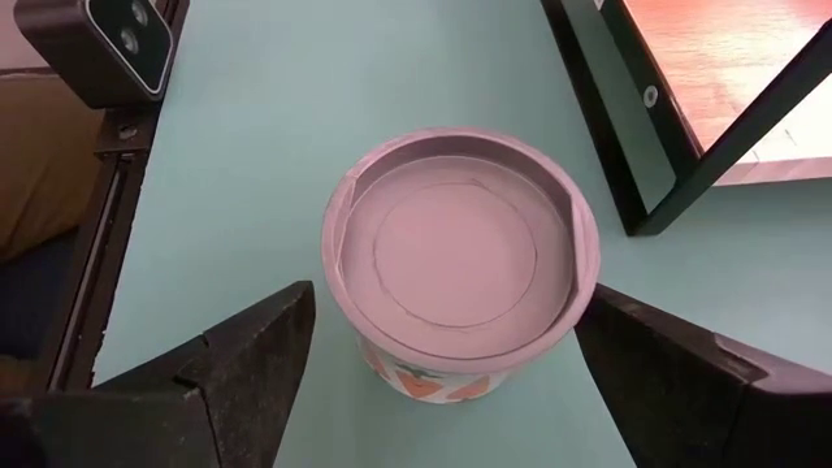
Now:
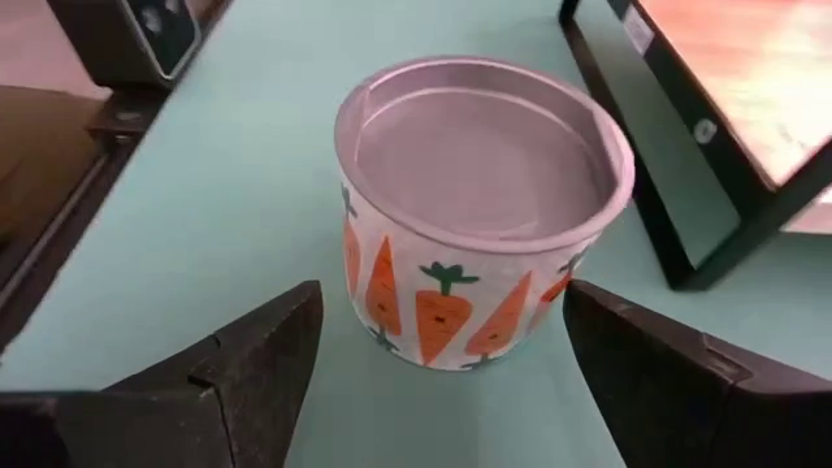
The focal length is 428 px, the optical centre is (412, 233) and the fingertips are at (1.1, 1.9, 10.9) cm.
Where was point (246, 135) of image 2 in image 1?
[240, 136]
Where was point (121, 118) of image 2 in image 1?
[122, 138]
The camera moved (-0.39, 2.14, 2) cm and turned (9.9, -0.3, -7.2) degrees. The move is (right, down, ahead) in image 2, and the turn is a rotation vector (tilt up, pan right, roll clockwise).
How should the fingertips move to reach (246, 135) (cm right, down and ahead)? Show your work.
Same point in image 1: (240, 136)
Lens distortion: small
Corrected for the turn = (240, 136) rotated by (-9.9, 0.3, 7.2) degrees = (256, 192)
Disparity in y = 192 - 135 = 57 px
Pixels from centre = 192 - 233 = -41 px
Depth = (focal length * move down - pixels from centre * move ahead) / disparity = (428 * 2.14 - (-41) * 2) / 57 = (915.92 - (-82)) / 57 = 997.92 / 57 = 17.5 cm
Right of the camera = (x - centre x) * depth / focal length = (246 - 412) * 17.5 / 428 = -6.8 cm
Down from the camera = (y - centre y) * depth / focal length = (135 - 233) * 17.5 / 428 = -4.0 cm
Offset = (right, down, depth) - fingertips = (-6.8, -4.0, 17.5) - (1.1, 1.9, 10.9) = (-7.9, -5.9, 6.6) cm
Between the fingers? no
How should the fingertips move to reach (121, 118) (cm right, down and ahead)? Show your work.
Same point in image 1: (122, 138)
Lens distortion: small
Corrected for the turn = (122, 138) rotated by (-9.9, 0.3, 7.2) degrees = (143, 179)
Disparity in y = 179 - 118 = 61 px
Pixels from centre = 179 - 233 = -54 px
Depth = (focal length * move down - pixels from centre * move ahead) / disparity = (428 * 2.14 - (-54) * 2) / 61 = (915.92 - (-108)) / 61 = 1023.92 / 61 = 16.8 cm
Right of the camera = (x - centre x) * depth / focal length = (121 - 412) * 16.8 / 428 = -11.4 cm
Down from the camera = (y - centre y) * depth / focal length = (118 - 233) * 16.8 / 428 = -4.5 cm
Offset = (right, down, depth) - fingertips = (-11.4, -4.5, 16.8) - (1.1, 1.9, 10.9) = (-12.5, -6.4, 5.9) cm
Between the fingers? no
